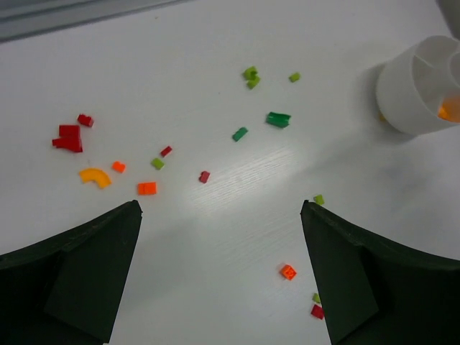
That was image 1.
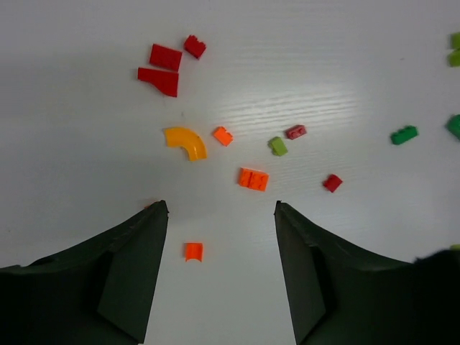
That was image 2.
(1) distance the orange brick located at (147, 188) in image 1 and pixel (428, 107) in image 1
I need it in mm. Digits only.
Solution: 457
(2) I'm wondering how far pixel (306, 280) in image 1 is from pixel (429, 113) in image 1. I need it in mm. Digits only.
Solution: 316
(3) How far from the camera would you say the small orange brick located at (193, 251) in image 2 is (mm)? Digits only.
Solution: 274
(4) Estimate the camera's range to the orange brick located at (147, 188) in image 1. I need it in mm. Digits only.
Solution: 387
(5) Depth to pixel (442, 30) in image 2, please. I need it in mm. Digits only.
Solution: 265
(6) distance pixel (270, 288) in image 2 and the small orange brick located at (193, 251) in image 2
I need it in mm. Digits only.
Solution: 96
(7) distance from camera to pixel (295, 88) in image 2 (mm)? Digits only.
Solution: 256
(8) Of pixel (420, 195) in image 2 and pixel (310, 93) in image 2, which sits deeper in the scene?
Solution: pixel (420, 195) in image 2
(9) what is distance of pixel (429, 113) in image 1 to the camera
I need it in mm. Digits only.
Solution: 422
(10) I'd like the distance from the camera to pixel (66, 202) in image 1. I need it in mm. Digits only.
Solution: 369
